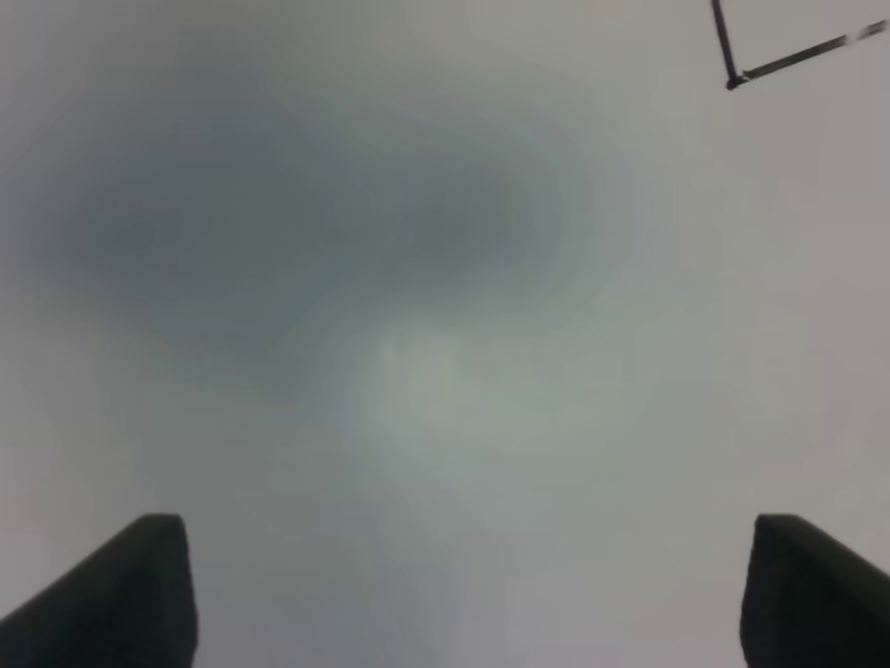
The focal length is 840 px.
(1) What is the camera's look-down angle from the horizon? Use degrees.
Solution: 72
